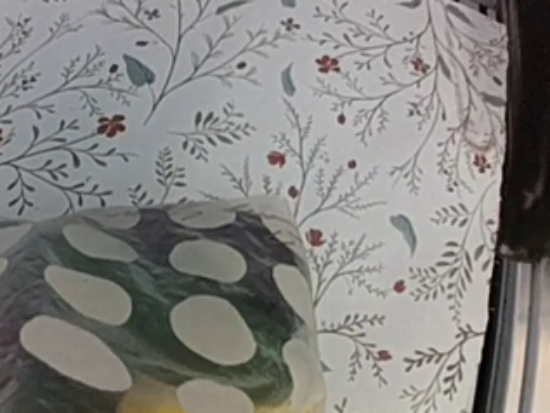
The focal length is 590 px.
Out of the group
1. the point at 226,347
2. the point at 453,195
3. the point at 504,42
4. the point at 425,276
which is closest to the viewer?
the point at 226,347

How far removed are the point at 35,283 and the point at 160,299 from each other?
0.041 meters

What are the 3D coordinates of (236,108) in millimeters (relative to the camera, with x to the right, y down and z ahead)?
(-24, -64, 380)

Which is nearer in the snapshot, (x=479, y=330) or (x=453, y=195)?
(x=479, y=330)

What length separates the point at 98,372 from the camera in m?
0.152

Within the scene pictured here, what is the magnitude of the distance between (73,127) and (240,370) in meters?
0.227

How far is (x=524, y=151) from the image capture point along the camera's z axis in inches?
3.44

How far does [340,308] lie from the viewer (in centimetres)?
32.2

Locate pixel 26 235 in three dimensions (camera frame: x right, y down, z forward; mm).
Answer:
(-87, 10, 196)

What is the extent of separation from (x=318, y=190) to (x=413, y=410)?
0.463 ft

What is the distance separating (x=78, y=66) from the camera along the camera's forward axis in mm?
374

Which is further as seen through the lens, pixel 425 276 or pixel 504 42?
pixel 504 42

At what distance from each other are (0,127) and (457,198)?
0.969ft

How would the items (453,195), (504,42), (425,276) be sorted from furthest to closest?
(504,42) → (453,195) → (425,276)

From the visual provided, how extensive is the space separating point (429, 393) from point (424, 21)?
0.306m

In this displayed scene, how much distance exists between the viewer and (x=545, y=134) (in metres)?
0.083

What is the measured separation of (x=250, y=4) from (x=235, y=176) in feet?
0.533

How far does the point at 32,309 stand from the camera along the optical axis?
162 millimetres

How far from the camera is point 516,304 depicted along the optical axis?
349mm

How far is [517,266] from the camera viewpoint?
14.31 inches

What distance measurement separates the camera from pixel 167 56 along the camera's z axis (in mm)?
393

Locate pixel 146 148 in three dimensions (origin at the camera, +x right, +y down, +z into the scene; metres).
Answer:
(-0.077, -0.035, 0.350)

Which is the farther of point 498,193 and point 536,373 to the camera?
point 498,193
